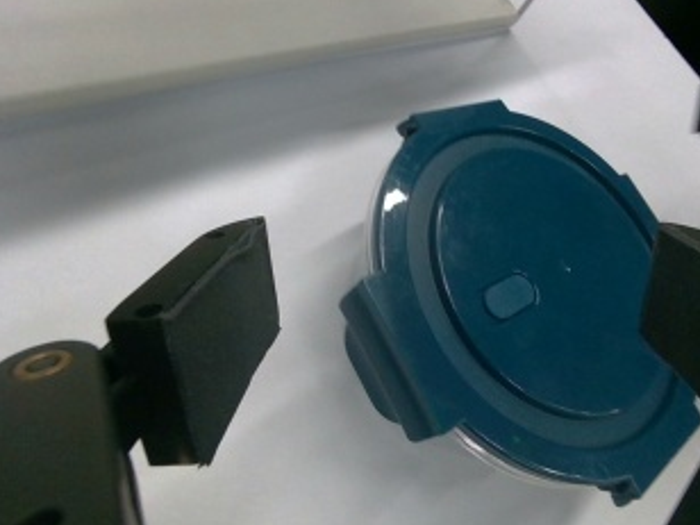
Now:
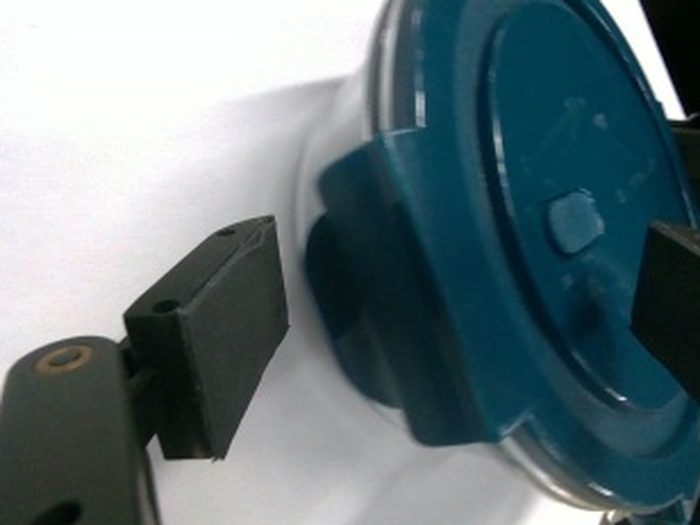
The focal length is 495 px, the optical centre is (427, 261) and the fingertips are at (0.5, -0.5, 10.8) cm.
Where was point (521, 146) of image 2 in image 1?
[461, 257]
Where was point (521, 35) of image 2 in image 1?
[470, 174]
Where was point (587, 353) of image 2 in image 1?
[521, 380]
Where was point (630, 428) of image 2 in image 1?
[578, 429]
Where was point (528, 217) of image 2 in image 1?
[473, 306]
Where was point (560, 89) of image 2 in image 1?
[505, 203]
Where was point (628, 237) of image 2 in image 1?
[569, 296]
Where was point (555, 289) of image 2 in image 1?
[491, 342]
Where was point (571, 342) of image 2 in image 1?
[506, 374]
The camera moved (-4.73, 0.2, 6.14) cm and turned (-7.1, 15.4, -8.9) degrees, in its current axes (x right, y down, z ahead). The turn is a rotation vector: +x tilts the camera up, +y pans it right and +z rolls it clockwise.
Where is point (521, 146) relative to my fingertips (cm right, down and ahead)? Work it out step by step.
Same point in image 1: (461, 257)
Lens distortion: small
Without the rotation = (461, 257) rotated by (7.1, -15.4, 8.9) degrees = (332, 189)
Shift in x = 332 - 521 = -189 px
Pixels from centre = 332 - 427 = -95 px
Depth = (focal length * move right - pixels from centre * move ahead) / shift = (495 * (-4.73) - (-95) * 6.14) / (-189) = (-2341.35 - (-583.3)) / (-189) = -1758.05 / (-189) = 9.3 cm
Right of the camera = (x - centre x) * depth / focal length = (521 - 427) * 9.3 / 495 = 1.8 cm
Down from the camera = (y - centre y) * depth / focal length = (146 - 261) * 9.3 / 495 = -2.2 cm
From the fingertips = (right, down, depth) - fingertips = (1.8, -2.2, 9.3) - (0.5, -0.5, 10.8) = (1.3, -1.7, -1.5) cm
Would closing now pinch that exact spot? no
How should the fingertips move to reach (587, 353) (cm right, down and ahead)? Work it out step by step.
Same point in image 1: (521, 380)
Lens distortion: small
Without the rotation = (521, 380) rotated by (7.1, -15.4, 8.9) degrees = (372, 318)
Shift in x = 372 - 587 = -215 px
Pixels from centre = 372 - 427 = -55 px
Depth = (focal length * move right - pixels from centre * move ahead) / shift = (495 * (-4.73) - (-55) * 6.14) / (-215) = (-2341.35 - (-337.7)) / (-215) = -2003.65 / (-215) = 9.3 cm
Right of the camera = (x - centre x) * depth / focal length = (587 - 427) * 9.3 / 495 = 3.0 cm
Down from the camera = (y - centre y) * depth / focal length = (353 - 261) * 9.3 / 495 = 1.7 cm
From the fingertips = (right, down, depth) - fingertips = (3.0, 1.7, 9.3) - (0.5, -0.5, 10.8) = (2.5, 2.2, -1.5) cm
Would closing now pinch that exact spot? maybe
